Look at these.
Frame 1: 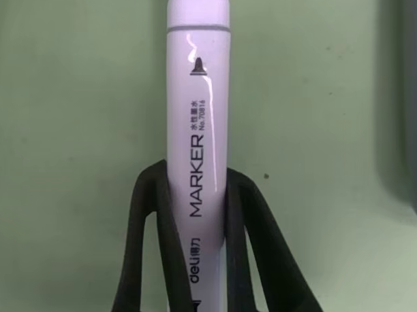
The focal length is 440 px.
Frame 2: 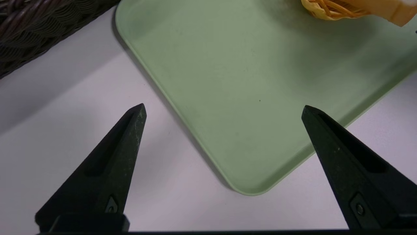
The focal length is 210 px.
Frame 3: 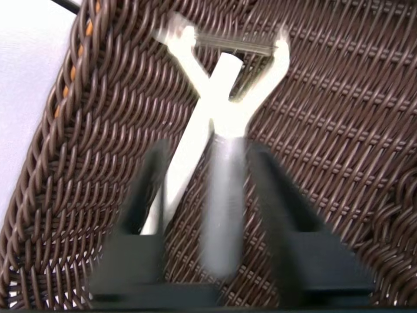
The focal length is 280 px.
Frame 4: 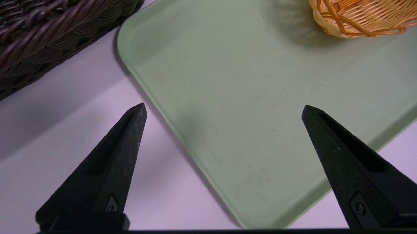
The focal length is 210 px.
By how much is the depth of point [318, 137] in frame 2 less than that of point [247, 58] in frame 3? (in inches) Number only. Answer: 3.1
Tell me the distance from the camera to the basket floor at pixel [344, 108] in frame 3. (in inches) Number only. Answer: 6.4
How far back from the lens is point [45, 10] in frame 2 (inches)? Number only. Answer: 5.6
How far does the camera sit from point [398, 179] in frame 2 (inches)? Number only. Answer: 2.8
